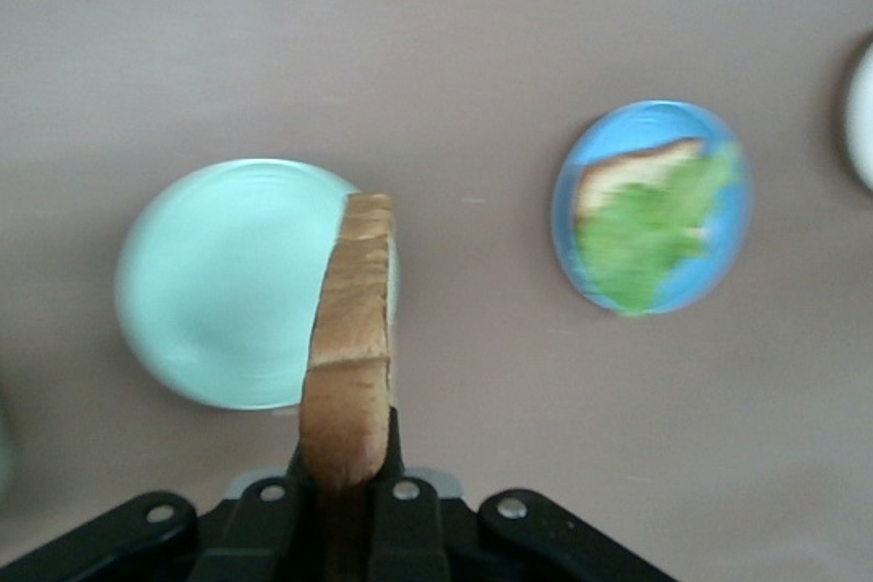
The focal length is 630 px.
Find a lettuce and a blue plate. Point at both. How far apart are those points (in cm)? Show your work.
Lettuce: pixel (633, 242), depth: about 54.9 cm
Blue plate: pixel (651, 124), depth: about 57.8 cm
Gap in the image plane: about 11.1 cm
Depth gap = 57.8 - 54.9 = 2.9 cm
Straight-line distance = sqrt(gap in the image plane^2 + depth gap^2) = sqrt(11.1^2 + 2.9^2) = 11.5 cm
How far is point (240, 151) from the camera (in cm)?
48.7
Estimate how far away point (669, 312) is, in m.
0.624
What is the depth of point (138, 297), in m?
0.460
